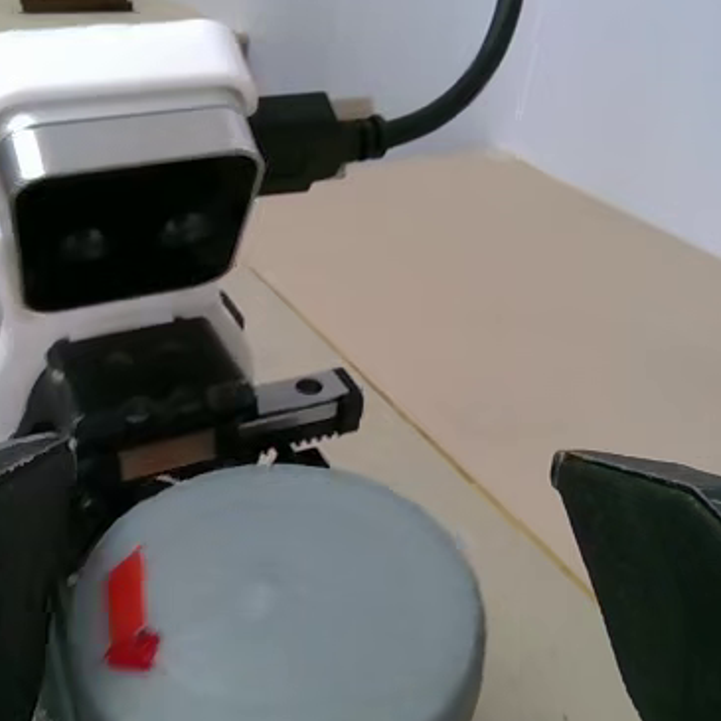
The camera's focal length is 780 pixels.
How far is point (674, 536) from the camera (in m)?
0.08
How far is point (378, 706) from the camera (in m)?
0.08
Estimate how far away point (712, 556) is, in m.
0.07
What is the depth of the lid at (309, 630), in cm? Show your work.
Actual size: about 4.7 cm
Opposite edges: (74, 603), (482, 651)
Size in the image = sqrt((482 - 74)^2 + (651 - 603)^2) = 411 px
Distance = focal length * actual size / size in the image = 780 * 4.7 / 411 = 8.9 cm
